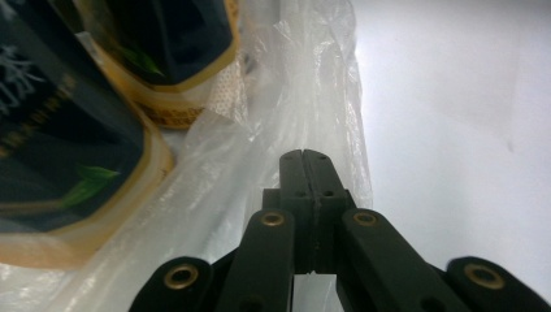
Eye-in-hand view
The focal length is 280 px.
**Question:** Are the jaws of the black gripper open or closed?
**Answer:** Closed together

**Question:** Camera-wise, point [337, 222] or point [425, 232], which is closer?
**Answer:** point [337, 222]

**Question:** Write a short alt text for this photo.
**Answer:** A black gripper over a clear plastic bag, with two dark-labelled drink containers beside it.

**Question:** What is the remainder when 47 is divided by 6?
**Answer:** The remainder is 5, because 6 times 7 is 42.

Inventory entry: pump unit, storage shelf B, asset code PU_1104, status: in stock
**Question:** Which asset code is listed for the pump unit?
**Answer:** The pump unit's asset code is PU_1104.

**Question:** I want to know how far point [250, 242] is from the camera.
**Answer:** about 64 millimetres

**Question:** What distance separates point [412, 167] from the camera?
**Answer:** about 129 millimetres

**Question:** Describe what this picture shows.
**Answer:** A black gripper with brass-coloured fasteners points at a crinkled see-through plastic bag on a white surface, with two dark and golden-brown containers decorated with green leaves at the left.

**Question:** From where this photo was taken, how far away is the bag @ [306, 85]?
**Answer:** about 137 millimetres

